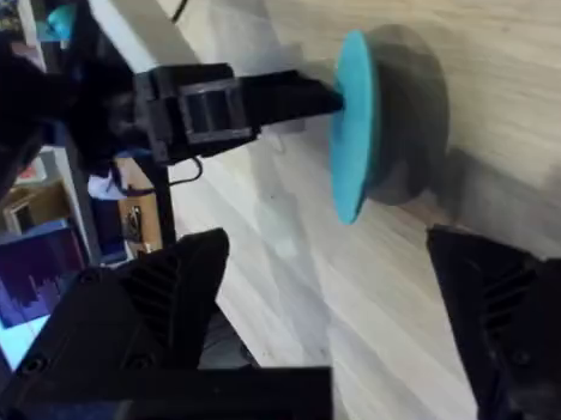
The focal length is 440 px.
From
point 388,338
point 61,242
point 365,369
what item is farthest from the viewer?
point 61,242

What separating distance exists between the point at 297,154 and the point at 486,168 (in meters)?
0.190

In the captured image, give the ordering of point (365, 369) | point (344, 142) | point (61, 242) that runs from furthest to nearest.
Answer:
point (61, 242) > point (365, 369) > point (344, 142)

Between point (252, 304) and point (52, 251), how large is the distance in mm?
1446

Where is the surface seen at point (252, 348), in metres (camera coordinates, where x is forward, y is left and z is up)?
(0.629, 0.039, -0.196)

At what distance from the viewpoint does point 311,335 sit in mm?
449

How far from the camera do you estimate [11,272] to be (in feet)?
5.667

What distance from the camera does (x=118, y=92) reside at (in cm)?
35.5

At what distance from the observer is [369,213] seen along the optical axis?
31.2cm

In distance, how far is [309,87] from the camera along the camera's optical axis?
0.296 m

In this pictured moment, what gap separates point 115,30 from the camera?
12.73 inches

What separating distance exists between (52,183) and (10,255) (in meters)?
1.183

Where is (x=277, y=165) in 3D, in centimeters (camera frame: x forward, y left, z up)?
(42.1, 0.2, 4.3)

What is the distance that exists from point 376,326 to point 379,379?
52 millimetres

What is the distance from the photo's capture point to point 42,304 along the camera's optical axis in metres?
1.838

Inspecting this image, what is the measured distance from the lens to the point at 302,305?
0.449 meters

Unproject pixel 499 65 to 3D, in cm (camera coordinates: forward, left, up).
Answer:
(19.6, -10.3, 6.8)

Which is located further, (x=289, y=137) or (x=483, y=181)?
(x=289, y=137)

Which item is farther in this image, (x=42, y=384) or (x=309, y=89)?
(x=309, y=89)

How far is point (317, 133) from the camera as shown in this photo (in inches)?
13.67

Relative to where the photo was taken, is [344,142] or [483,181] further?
[344,142]

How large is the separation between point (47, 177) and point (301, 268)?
2.829 meters
